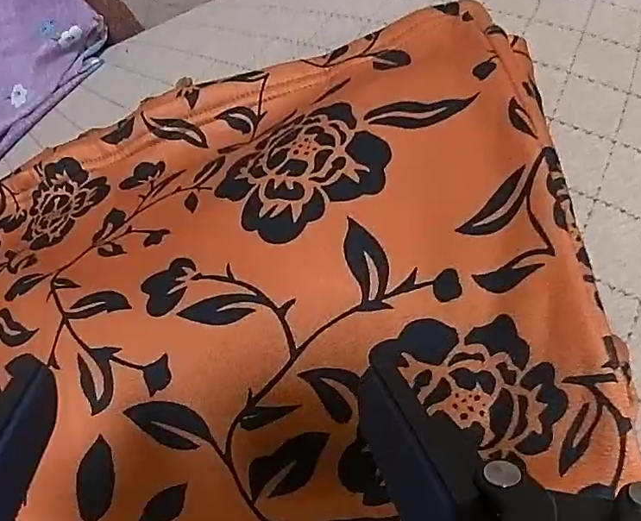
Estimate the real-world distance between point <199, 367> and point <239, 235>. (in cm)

5.5 cm

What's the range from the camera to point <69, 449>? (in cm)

18.3 cm

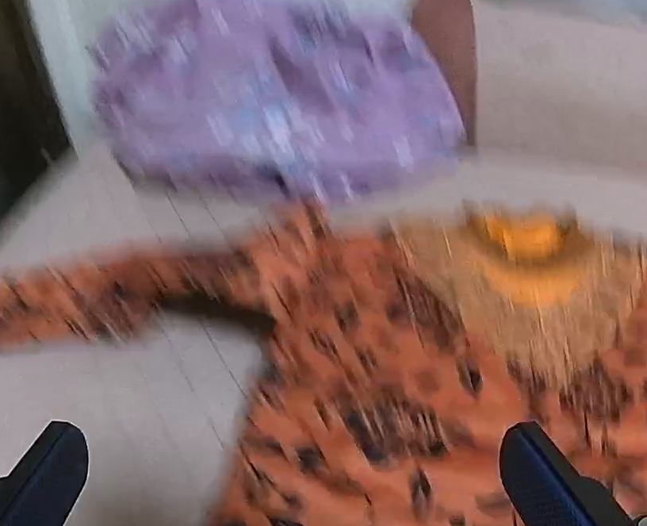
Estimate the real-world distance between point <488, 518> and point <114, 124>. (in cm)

73.3 cm

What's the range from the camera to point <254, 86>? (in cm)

62.7 cm

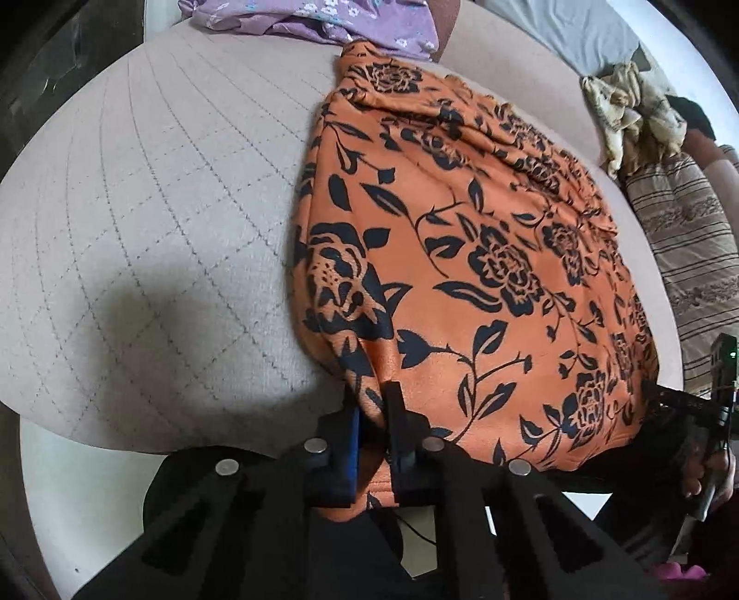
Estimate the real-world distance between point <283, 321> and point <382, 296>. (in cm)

4.7 cm

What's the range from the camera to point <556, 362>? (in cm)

16.6 cm

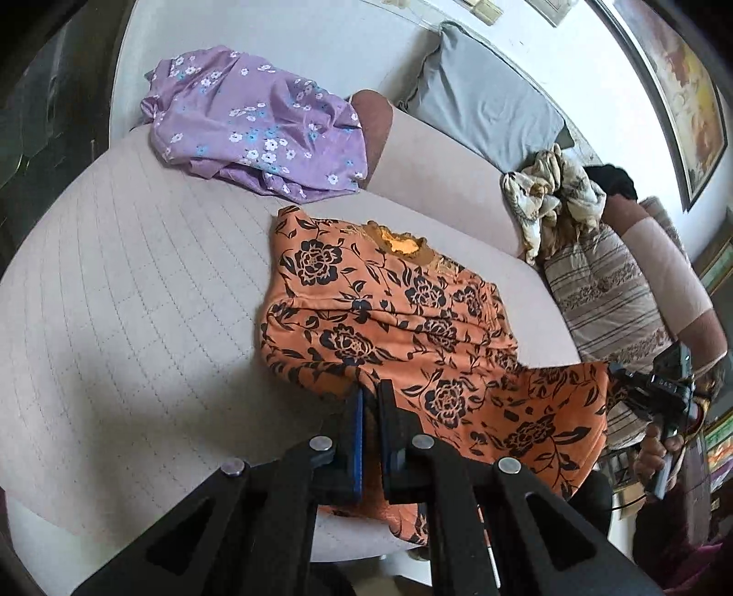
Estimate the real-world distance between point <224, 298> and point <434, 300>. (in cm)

30.7 cm

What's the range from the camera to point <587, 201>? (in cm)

70.5 cm

